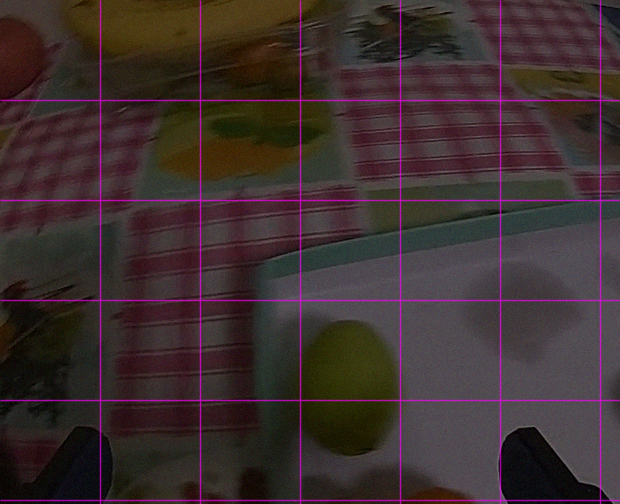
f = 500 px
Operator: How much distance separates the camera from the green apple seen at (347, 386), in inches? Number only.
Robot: 6.4
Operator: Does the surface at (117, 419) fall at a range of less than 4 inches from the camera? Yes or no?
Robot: no
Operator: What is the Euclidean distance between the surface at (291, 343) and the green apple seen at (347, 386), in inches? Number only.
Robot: 2.1
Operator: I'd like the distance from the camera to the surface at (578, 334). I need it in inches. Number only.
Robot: 7.9
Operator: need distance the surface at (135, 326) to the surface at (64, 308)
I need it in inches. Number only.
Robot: 1.8
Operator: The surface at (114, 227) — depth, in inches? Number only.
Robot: 10.2
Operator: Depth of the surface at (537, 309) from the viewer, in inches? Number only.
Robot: 8.3
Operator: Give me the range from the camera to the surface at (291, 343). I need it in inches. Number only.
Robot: 8.3
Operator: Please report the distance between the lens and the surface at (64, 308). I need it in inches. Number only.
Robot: 9.3
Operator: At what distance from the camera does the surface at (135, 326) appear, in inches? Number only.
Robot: 9.0
